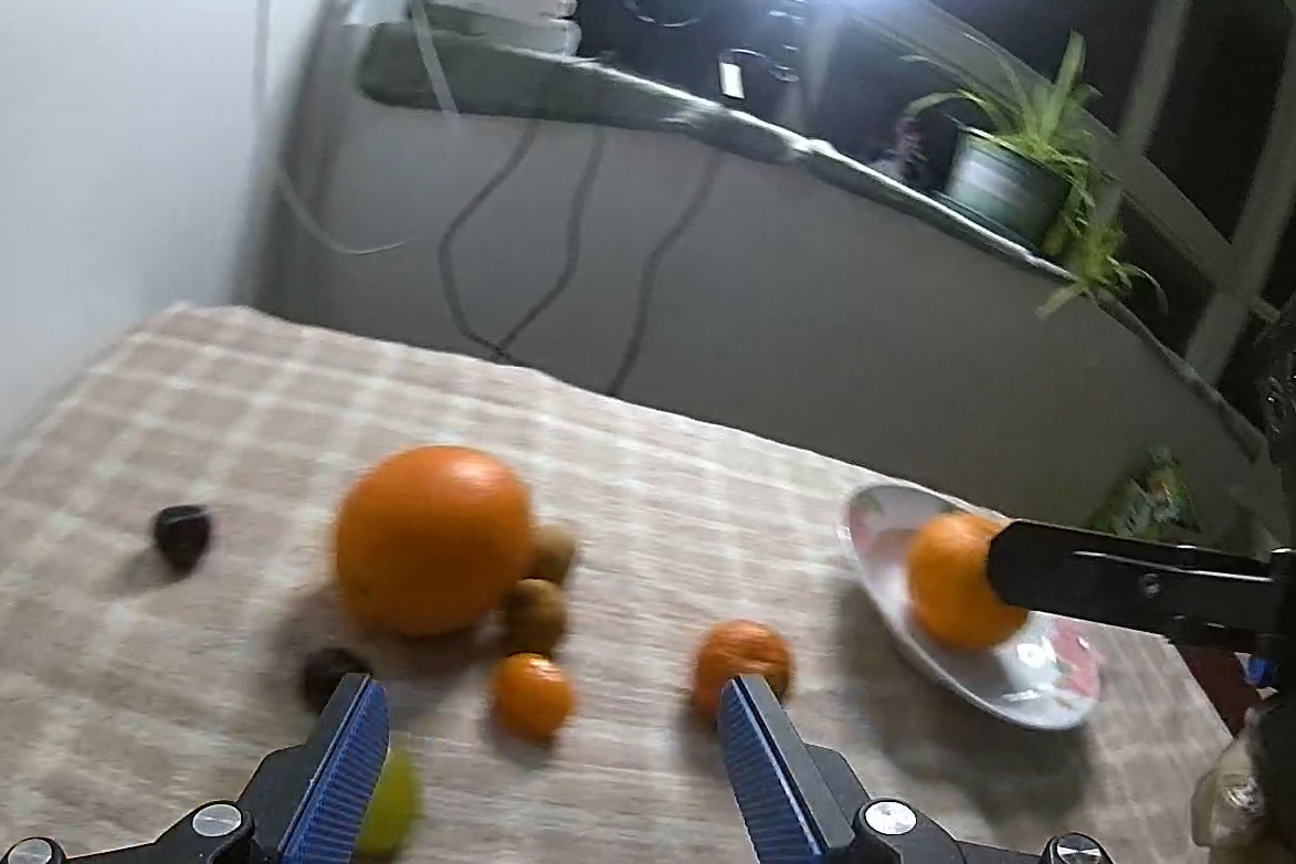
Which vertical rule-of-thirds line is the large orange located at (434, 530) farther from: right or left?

right

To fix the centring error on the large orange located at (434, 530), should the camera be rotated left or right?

left

